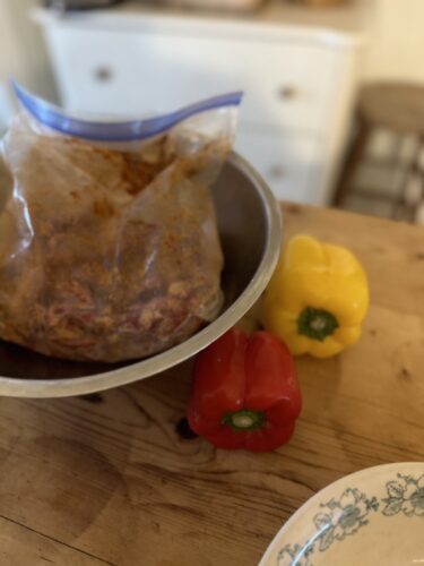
How far off is the blue zipper seal from whoever took this picture?
Answer: 32.5 in
